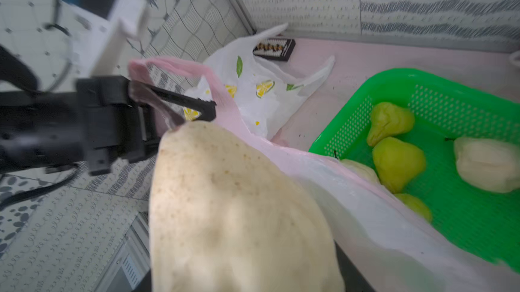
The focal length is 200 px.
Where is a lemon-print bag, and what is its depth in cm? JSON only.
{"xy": [270, 95], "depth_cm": 50.1}
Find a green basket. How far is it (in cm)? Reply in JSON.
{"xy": [486, 222], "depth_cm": 30.3}
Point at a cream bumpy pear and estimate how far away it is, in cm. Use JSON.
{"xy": [208, 271], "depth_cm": 5.6}
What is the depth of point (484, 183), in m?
0.286
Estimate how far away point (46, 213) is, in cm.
47.5
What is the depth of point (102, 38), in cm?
16.3
